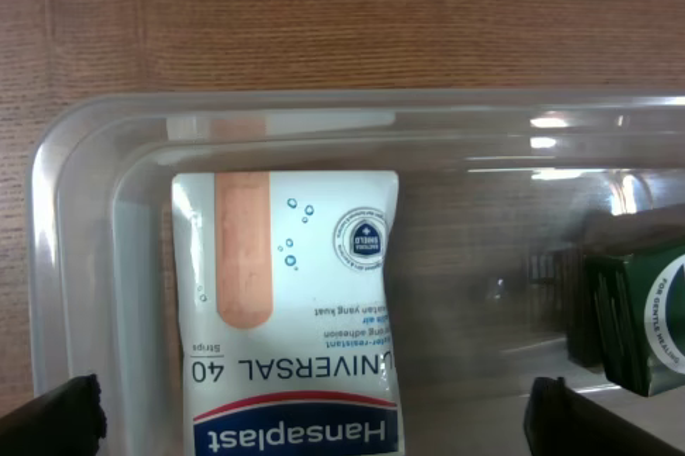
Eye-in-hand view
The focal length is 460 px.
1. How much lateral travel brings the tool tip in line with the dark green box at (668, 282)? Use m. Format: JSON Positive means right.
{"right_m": 0.152}
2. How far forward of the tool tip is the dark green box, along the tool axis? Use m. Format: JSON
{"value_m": 0.096}
